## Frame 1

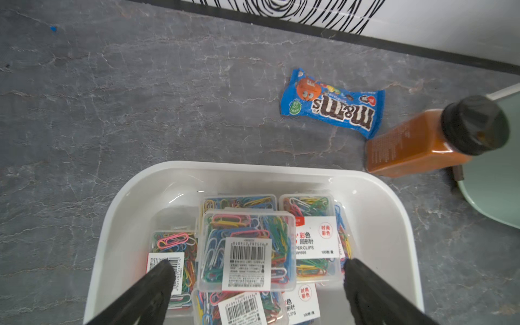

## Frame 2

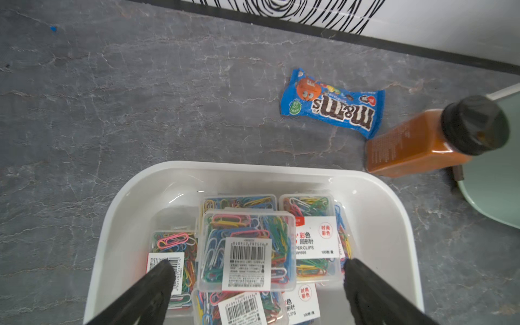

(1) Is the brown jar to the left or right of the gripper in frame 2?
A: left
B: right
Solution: B
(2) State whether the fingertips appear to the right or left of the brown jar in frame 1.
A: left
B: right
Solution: A
